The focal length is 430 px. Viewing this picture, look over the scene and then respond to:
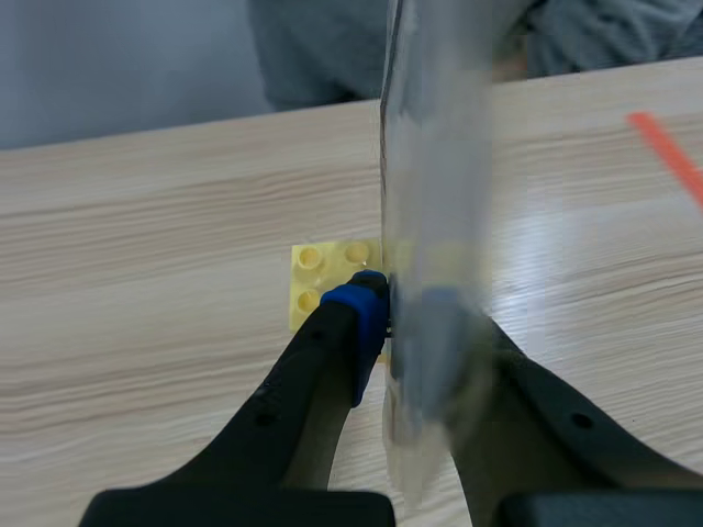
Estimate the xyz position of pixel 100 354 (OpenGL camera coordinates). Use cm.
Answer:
(-15.6, -5.0, -26.1)

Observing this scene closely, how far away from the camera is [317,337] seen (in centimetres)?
10.0

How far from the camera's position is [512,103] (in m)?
0.37

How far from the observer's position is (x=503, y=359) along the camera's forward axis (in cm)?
9.0

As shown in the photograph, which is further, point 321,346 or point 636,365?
point 636,365

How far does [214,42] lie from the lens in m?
0.56

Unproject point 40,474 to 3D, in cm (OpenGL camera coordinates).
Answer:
(-16.6, -10.7, -22.4)

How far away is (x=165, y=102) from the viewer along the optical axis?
1.897 feet

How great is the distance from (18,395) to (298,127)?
27.3 centimetres

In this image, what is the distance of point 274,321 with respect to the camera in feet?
0.88

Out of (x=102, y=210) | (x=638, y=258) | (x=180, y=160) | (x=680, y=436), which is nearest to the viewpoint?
(x=680, y=436)

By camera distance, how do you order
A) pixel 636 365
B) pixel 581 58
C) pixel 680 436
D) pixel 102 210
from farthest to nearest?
1. pixel 581 58
2. pixel 102 210
3. pixel 636 365
4. pixel 680 436

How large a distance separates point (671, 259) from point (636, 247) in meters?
0.02

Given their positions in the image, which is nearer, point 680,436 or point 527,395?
point 527,395

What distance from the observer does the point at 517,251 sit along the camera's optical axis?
11.34 inches

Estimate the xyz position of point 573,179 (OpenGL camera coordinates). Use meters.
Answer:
(0.164, 0.070, -0.322)

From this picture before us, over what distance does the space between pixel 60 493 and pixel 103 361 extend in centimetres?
7.1

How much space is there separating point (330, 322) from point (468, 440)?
4.3cm

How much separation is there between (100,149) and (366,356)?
35.7 cm

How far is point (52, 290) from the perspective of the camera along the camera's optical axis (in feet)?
0.95

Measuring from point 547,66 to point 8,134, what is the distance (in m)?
0.64

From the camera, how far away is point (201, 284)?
285mm

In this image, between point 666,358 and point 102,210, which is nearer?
point 666,358
